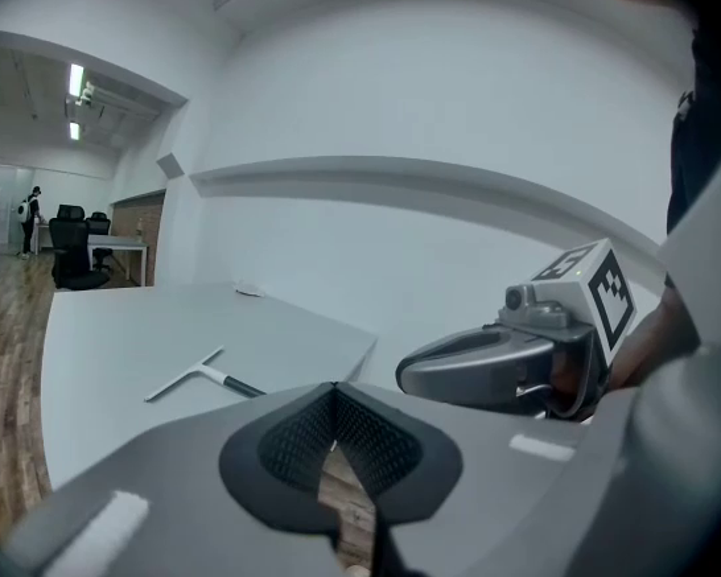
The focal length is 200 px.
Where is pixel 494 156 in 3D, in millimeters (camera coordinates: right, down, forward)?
(500, -475, 593)

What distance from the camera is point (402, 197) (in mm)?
869

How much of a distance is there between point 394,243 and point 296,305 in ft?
1.98

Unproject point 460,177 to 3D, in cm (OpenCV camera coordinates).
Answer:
(41.8, -45.2, 73.3)

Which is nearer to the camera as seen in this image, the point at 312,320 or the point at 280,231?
the point at 312,320

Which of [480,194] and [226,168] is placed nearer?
[480,194]

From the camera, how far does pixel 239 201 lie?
45.41 inches

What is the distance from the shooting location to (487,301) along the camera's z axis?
0.79m

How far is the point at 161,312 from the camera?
51.2 cm

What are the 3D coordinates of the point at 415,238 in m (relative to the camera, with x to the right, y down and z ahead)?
(0.243, -0.220, 0.863)

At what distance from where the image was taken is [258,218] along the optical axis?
110.9 cm

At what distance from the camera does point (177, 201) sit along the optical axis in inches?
44.32

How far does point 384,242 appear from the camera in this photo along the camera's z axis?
2.964 feet

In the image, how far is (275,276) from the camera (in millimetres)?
1090

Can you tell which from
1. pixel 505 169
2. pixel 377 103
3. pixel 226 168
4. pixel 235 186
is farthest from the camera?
pixel 235 186

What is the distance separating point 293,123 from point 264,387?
3.851ft

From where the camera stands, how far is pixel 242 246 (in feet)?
3.80

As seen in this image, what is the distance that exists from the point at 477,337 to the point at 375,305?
76.7 cm

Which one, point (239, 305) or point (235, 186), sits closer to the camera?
point (239, 305)

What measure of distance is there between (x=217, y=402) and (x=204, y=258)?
1463mm

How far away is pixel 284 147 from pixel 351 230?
0.56 metres

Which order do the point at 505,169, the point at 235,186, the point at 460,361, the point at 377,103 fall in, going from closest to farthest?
the point at 460,361, the point at 505,169, the point at 377,103, the point at 235,186

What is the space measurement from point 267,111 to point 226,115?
1.571 feet
